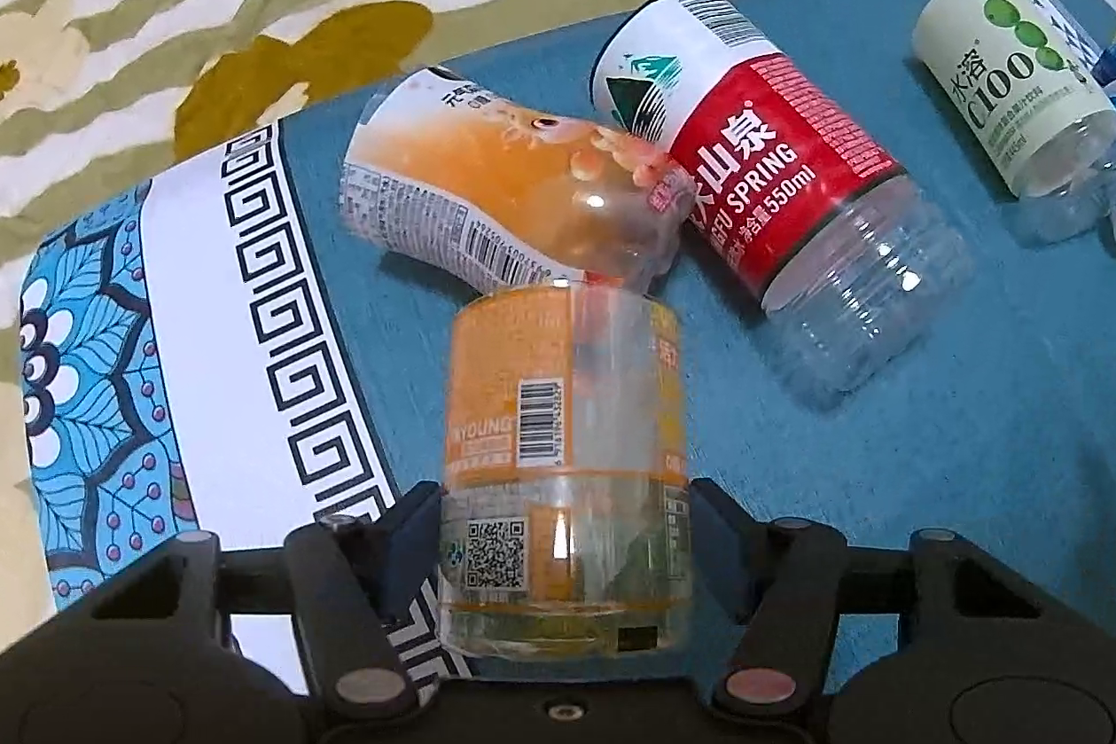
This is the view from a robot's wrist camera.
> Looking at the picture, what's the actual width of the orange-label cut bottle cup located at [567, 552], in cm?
Around 5.0 cm
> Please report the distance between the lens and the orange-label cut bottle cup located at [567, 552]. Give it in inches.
Around 4.7 in
